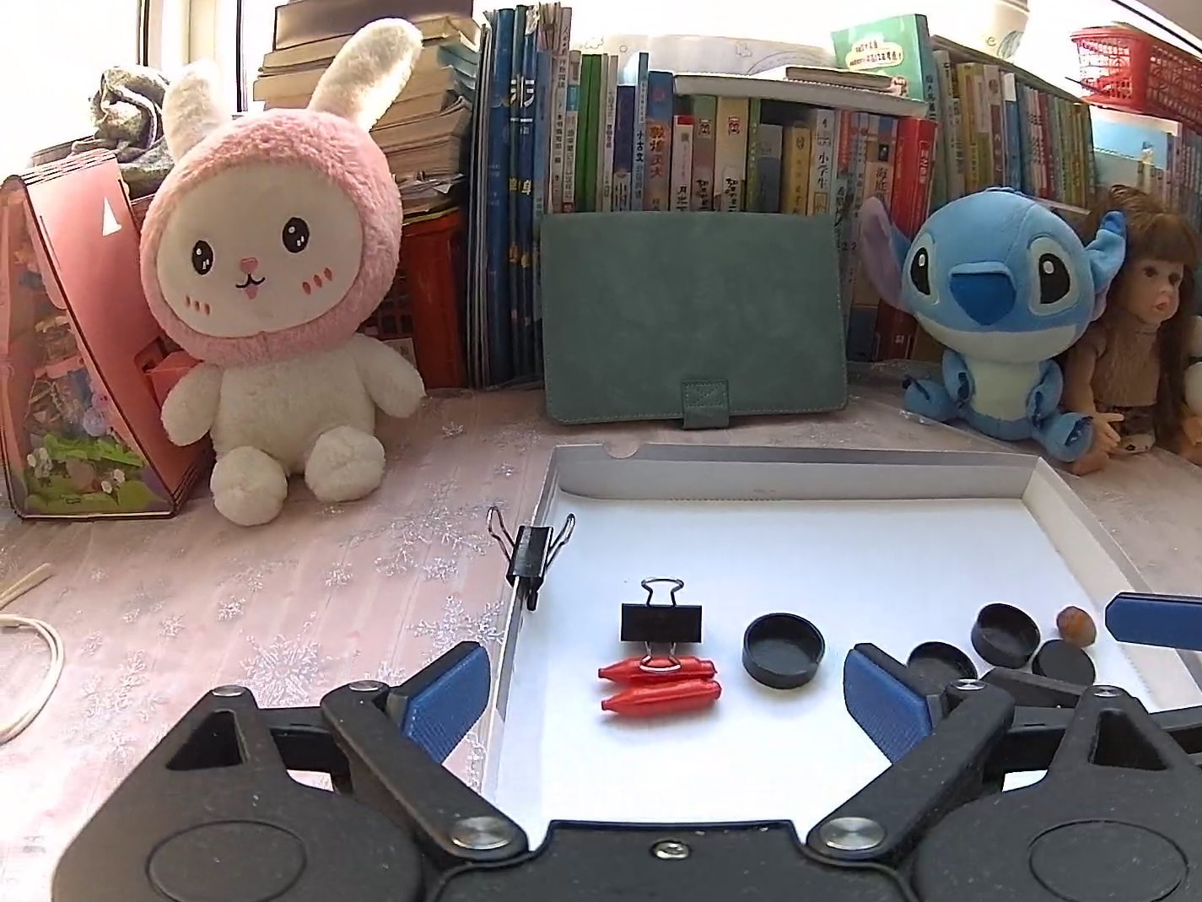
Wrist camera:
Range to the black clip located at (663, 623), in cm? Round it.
26

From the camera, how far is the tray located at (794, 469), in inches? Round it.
14

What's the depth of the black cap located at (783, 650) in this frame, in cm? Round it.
26

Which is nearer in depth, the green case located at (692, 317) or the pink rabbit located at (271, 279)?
pink rabbit

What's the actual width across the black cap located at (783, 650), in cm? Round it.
3

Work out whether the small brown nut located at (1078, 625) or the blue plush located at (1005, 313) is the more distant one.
blue plush

